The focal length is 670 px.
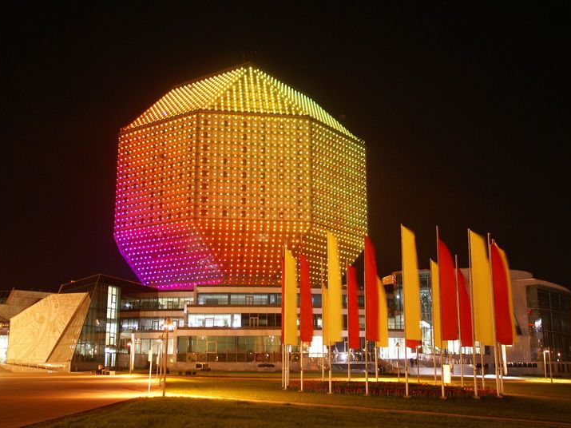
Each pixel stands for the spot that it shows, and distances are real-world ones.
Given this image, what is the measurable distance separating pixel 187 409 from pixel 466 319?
61.3 ft

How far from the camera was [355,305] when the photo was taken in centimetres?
3973

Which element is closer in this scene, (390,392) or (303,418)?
(303,418)

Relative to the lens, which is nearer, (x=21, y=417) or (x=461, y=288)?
(x=21, y=417)

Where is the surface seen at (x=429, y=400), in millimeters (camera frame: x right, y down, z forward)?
(7036, 9131, 32623)

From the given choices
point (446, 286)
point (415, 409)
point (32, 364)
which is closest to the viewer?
point (415, 409)

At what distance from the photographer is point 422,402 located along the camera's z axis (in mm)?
31350

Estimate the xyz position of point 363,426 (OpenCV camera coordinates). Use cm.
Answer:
(264, 714, 2248)

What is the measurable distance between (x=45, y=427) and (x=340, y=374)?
4651cm

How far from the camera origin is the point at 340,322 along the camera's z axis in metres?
38.0

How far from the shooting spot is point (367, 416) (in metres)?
25.5

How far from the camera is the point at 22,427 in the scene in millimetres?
21633

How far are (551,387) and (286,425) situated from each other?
33.3 metres

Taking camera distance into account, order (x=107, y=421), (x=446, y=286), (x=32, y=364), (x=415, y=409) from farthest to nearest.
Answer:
1. (x=32, y=364)
2. (x=446, y=286)
3. (x=415, y=409)
4. (x=107, y=421)

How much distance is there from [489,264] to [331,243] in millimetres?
9210

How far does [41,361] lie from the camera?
79.4 m

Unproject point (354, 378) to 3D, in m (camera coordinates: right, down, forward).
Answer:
(5.57, 13.21, 53.46)

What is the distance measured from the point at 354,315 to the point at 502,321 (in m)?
8.73

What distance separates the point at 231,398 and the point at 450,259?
1365 cm

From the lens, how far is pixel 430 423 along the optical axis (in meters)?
23.6

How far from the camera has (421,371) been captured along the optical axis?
75.8 meters

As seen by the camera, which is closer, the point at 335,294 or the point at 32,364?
the point at 335,294

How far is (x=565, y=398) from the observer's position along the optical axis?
37316 millimetres
